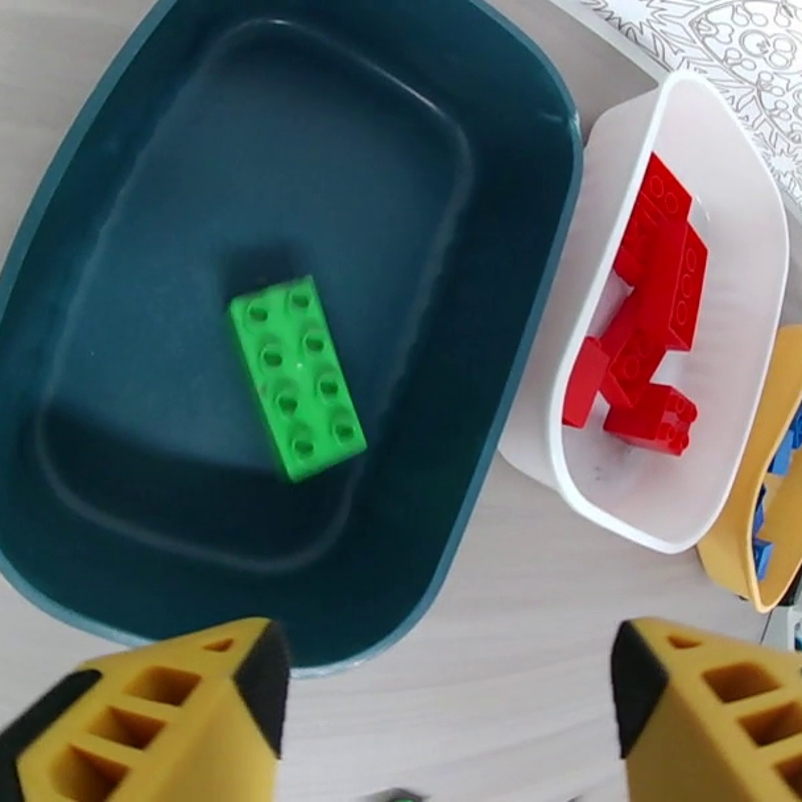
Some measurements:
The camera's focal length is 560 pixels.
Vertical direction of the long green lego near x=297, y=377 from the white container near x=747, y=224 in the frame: down
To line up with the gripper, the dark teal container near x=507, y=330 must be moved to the left in this image.
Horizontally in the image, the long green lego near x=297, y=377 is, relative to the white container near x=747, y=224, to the left.
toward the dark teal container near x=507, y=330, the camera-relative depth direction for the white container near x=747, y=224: closer
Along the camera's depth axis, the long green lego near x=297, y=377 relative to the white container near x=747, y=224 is closer.
